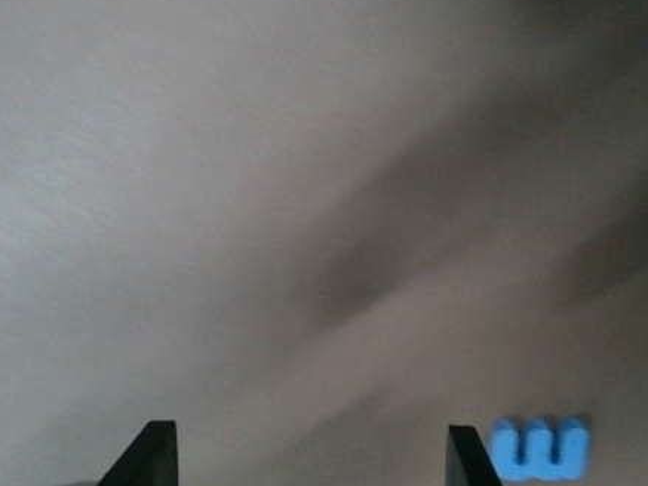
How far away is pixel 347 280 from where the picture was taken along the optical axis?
21.2cm

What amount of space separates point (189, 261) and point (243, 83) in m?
0.07

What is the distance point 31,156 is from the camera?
201 millimetres

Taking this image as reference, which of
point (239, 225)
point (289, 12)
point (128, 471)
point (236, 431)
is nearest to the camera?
point (128, 471)

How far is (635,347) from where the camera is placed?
8.53 inches

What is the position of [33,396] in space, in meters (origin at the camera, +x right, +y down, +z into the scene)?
(-0.114, 0.060, 0.229)

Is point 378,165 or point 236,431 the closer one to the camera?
point 378,165

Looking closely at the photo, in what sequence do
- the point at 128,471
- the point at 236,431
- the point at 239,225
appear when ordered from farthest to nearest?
the point at 236,431
the point at 239,225
the point at 128,471

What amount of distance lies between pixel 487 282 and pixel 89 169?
14.7 centimetres

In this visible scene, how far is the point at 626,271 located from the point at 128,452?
178 millimetres

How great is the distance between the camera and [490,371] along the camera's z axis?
8.71 inches

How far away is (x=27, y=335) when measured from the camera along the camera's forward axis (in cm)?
22.1

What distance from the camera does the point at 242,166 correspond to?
0.657ft

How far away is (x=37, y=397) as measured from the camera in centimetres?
22.9

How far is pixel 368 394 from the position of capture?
0.23m

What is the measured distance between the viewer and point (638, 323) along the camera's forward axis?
21.4cm

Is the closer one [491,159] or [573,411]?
[491,159]

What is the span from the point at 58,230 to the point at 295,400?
0.11m

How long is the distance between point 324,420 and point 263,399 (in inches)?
1.01

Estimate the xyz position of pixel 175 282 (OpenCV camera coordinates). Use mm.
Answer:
(-54, 14, 213)

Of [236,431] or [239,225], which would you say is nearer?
[239,225]

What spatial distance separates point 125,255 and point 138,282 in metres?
0.01

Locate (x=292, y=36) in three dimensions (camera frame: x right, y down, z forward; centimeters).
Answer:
(-1.0, -6.7, 18.8)
